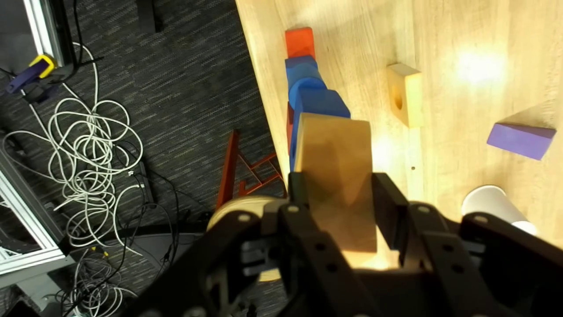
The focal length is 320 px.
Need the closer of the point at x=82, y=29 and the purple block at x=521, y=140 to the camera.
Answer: The closer one is the purple block at x=521, y=140.
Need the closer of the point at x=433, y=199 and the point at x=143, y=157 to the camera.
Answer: The closer one is the point at x=433, y=199.
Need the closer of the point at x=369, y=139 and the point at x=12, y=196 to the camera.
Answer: The closer one is the point at x=369, y=139.
